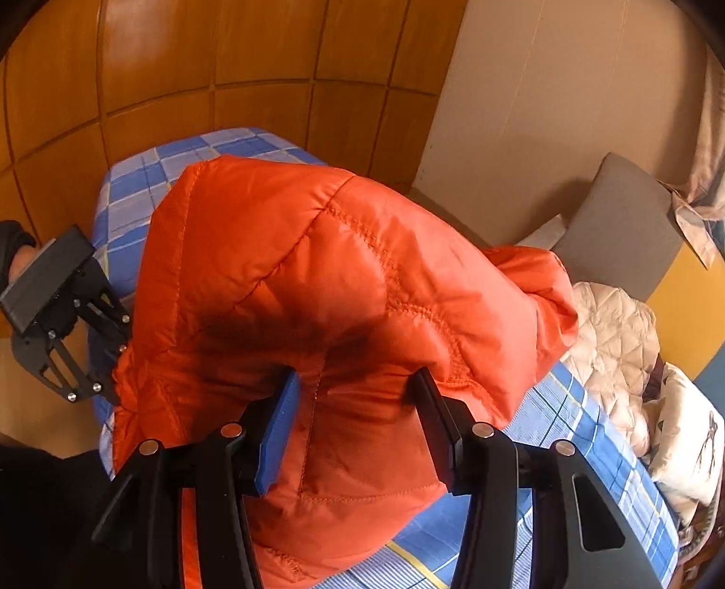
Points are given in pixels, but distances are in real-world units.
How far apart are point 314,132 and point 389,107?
0.409 m

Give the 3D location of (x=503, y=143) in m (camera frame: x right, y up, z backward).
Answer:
(0.680, 0.734, -1.157)

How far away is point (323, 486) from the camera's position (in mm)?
111

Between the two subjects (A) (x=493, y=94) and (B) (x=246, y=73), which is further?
(A) (x=493, y=94)

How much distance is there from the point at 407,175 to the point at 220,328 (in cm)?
172.7

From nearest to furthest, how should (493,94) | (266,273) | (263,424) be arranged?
(263,424) → (266,273) → (493,94)

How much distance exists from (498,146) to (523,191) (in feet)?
0.849

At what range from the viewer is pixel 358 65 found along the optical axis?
935 mm

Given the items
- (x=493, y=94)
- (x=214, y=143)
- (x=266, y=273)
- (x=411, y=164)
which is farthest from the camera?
(x=411, y=164)

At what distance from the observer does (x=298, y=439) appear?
0.111 m

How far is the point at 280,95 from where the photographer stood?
868 millimetres

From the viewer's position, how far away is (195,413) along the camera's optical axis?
0.118 meters

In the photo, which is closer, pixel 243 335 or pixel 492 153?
pixel 243 335

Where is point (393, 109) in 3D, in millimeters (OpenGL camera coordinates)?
(153, 905, -1213)

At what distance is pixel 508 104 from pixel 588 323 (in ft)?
3.542

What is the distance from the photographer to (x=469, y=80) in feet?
3.707

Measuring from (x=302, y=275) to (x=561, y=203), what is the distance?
53.27 inches

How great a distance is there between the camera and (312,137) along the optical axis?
3.595 feet

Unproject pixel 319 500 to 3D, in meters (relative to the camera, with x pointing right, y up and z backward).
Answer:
(-0.020, -0.095, -0.110)

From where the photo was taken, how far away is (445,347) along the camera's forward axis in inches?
4.41

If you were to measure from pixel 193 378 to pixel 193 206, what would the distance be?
0.078 m

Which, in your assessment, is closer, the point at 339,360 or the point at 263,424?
the point at 263,424

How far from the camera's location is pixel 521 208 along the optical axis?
3.952 feet
